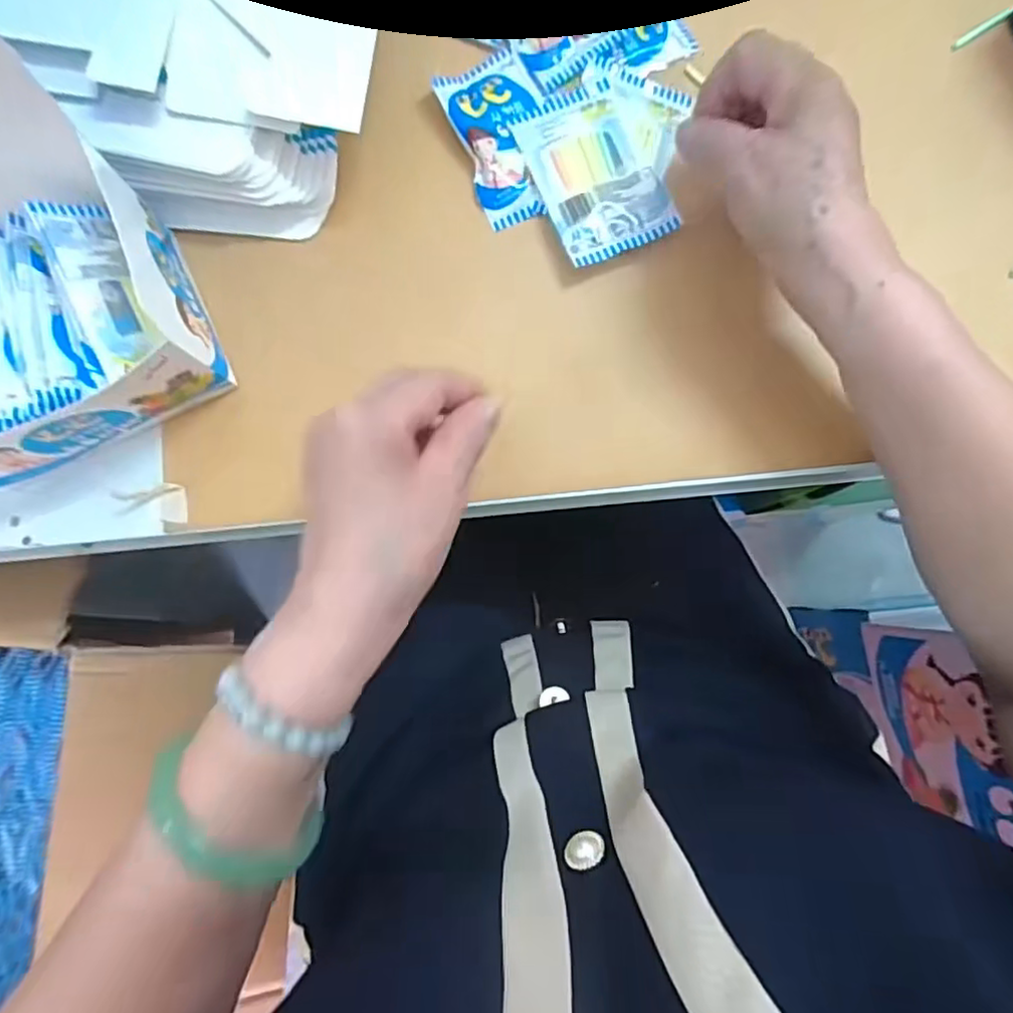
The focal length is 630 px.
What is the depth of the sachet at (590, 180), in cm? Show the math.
Opposite edges: (528, 170), (692, 101)
Physical span ≈ 10.3 cm
Span in pixels = √((692 - 528)² + (170 - 101)²) = 178 px
Distance from the camera = focal length × physical span / span in pixels = 630 × 10.3 / 178 = 36.5 cm
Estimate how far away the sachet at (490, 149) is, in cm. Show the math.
Opposite edges: (476, 65), (537, 217)
Physical span ≈ 9.6 cm
Span in pixels = √((537 - 476)² + (217 - 65)²) = 164 px
Distance from the camera = focal length × physical span / span in pixels = 630 × 9.6 / 164 = 36.9 cm
